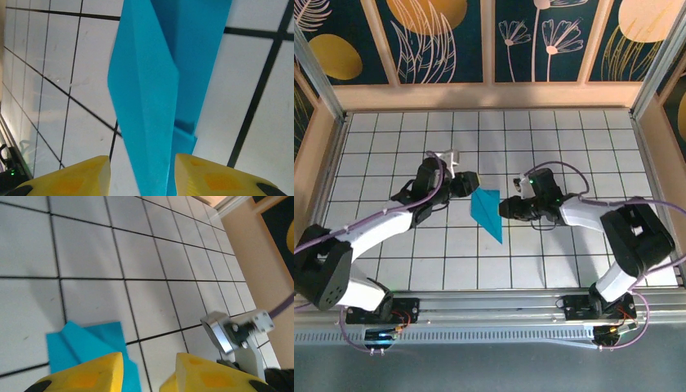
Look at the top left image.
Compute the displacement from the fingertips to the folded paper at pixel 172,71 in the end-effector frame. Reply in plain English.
Travel 0.020 m right, 0.030 m up and 0.048 m forward.

